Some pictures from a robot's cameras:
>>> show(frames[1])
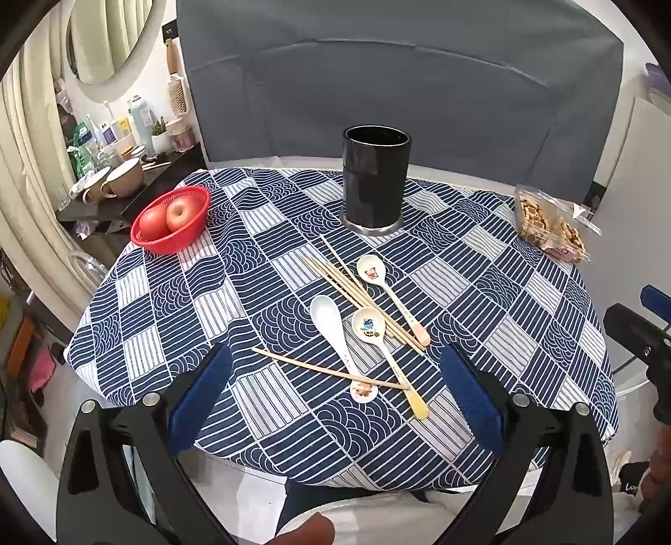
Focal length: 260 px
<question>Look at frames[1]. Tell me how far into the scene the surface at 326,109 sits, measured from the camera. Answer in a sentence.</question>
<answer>It's roughly 522 millimeters from the lens.</answer>
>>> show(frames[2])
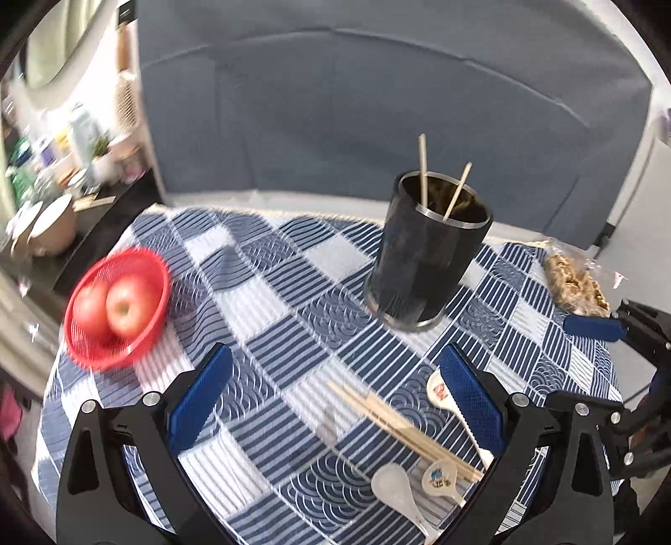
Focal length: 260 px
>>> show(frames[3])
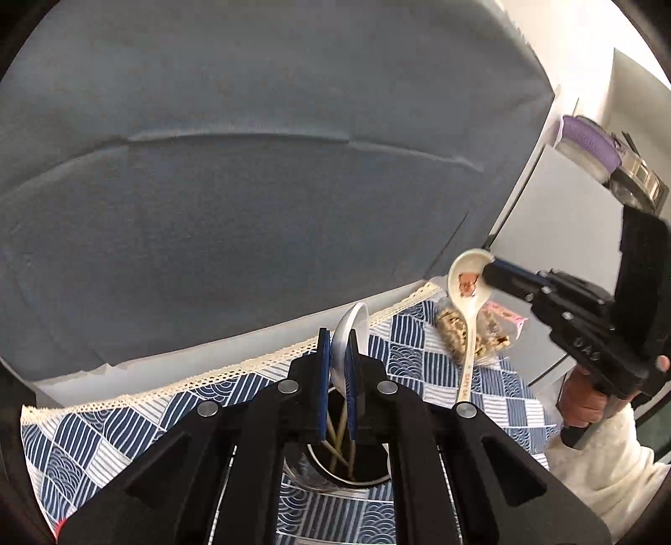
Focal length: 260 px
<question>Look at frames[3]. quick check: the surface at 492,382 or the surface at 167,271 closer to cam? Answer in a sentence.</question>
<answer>It's the surface at 167,271.</answer>
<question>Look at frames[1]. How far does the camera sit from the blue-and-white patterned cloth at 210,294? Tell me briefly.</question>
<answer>About 357 millimeters.</answer>
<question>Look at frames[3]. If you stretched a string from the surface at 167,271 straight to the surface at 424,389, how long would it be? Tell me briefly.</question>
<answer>Somewhere around 428 millimeters.</answer>
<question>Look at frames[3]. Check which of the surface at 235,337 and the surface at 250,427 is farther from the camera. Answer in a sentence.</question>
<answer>My answer is the surface at 235,337.</answer>
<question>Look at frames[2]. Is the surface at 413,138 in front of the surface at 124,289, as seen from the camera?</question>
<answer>No</answer>
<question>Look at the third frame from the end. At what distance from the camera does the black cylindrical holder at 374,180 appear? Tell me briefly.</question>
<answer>Approximately 364 millimeters.</answer>
